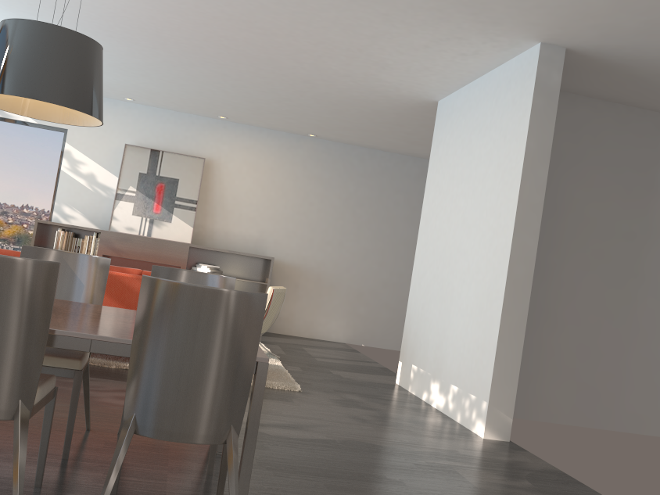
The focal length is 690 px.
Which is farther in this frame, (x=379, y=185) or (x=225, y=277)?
(x=379, y=185)

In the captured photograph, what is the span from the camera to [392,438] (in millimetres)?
4919

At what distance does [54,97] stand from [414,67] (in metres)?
4.40

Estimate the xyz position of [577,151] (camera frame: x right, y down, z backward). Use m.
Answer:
(2.38, -0.93, -6.76)

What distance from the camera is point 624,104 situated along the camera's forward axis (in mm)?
6844

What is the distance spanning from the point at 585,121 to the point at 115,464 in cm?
573

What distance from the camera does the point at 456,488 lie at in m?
3.94

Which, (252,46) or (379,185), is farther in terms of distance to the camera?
(379,185)

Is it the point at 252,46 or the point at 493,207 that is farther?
the point at 252,46

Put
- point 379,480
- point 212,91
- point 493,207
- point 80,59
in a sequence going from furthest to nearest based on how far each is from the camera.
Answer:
point 212,91
point 493,207
point 379,480
point 80,59

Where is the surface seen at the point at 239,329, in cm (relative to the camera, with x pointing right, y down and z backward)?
(-33, 30, -253)

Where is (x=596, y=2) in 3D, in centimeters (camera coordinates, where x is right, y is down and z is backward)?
(178, -164, -469)

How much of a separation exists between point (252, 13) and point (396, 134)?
4.27 metres

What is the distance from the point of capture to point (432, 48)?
6040 mm

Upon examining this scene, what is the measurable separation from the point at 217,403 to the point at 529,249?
3.61 meters

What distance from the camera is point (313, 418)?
5.12 m

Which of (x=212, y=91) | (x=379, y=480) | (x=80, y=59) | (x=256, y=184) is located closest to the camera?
(x=80, y=59)

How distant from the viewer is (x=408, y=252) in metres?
11.3

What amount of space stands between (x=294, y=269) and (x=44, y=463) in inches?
318

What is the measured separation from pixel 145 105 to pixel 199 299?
8646 mm

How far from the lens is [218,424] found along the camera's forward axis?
2.57 meters

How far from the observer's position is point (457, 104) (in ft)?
23.5

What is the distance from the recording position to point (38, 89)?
2857 millimetres
